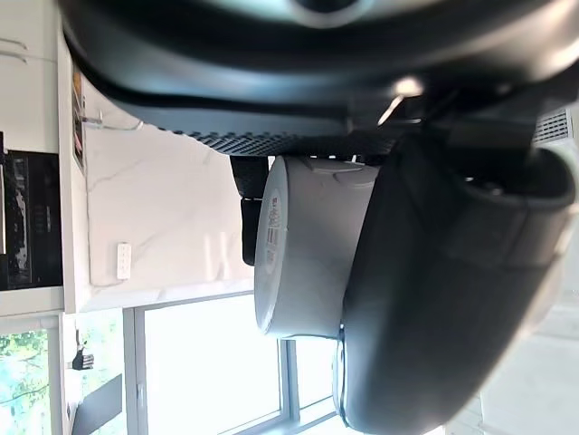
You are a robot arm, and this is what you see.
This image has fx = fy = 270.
(1) How far from the camera would you say the spot at x=286, y=270 is?
(A) 7 centimeters
(B) 32 centimeters
(C) 4 centimeters
(D) 16 centimeters
Solution: (A)
(2) how far away is the spot at x=298, y=154 from the spot at x=346, y=222
(A) 3 centimeters
(B) 1 centimeter
Solution: (A)
(3) What distance is the spot at x=298, y=154 from the camera at?
(A) 6 centimeters
(B) 4 centimeters
(C) 12 centimeters
(D) 9 centimeters
Solution: (D)
(4) The spot at x=545, y=39 — depth?
(A) 5 centimeters
(B) 3 centimeters
(C) 11 centimeters
(D) 8 centimeters
Solution: (B)
(5) What is the distance between the spot at x=545, y=39 and the spot at x=286, y=270, measured point to point?
(A) 66 centimeters
(B) 30 centimeters
(C) 14 centimeters
(D) 7 centimeters
Solution: (D)
